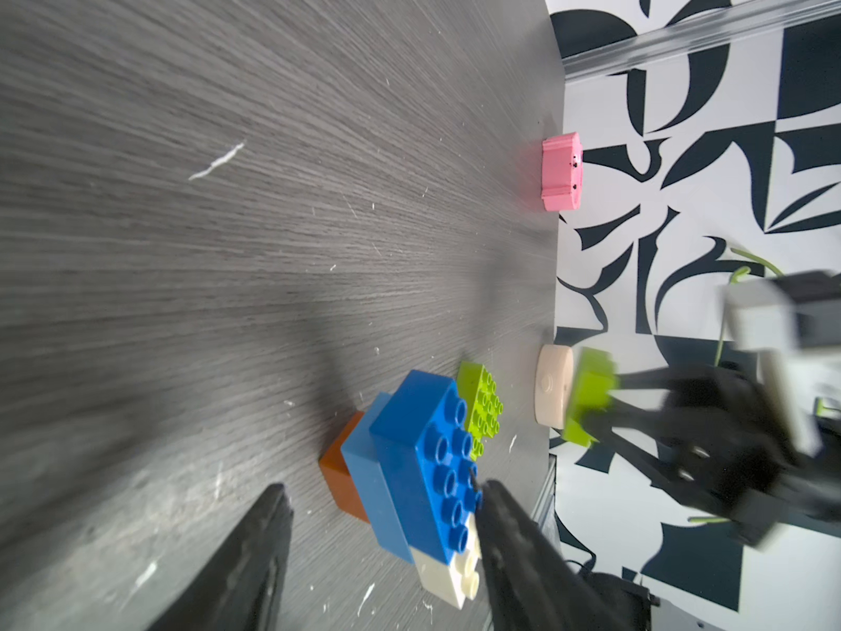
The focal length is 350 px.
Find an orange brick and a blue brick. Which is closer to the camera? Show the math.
Orange brick: at (331, 463), depth ≈ 15.5 cm
Blue brick: at (422, 441), depth ≈ 11.7 cm
Compare the depths: 11.7 < 15.5
Closer: blue brick
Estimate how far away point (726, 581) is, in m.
0.587
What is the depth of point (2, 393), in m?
0.075
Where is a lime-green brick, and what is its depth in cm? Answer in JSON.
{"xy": [594, 382], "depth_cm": 24.5}
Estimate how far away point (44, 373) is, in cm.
8.0
